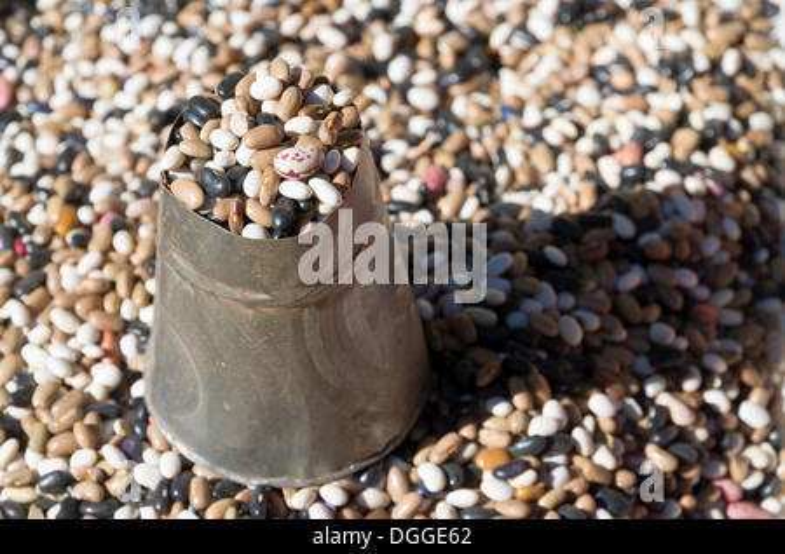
1. What's the distance to the metal cup from the camera position (inches)? Round it.
23 inches
2. Width of the heap of legumes near <266, 150> greater than 2 inches? (yes/no)
yes
3. Could you tell me whether the metal cup would fit into a gap 6.7 inches wide? (yes/no)
yes
